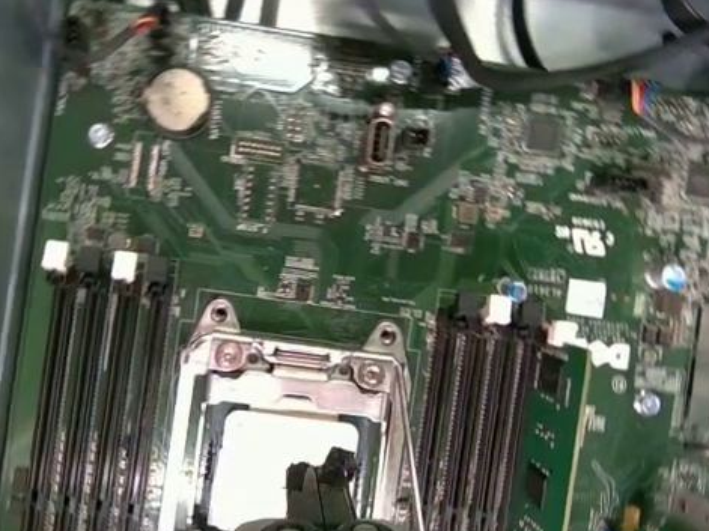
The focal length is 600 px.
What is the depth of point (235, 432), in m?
0.19
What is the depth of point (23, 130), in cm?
18.0
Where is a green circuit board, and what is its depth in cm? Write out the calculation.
Position in the image: (551, 194)
Opposite edges: (43, 185), (691, 346)
Size in pixels = √((691 - 43)² + (346 - 185)²) = 668 px
Actual size ≈ 22.7 cm
Depth = focal length × actual size / size in pixels = 600 × 22.7 / 668 = 20.4 cm
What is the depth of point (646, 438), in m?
0.20
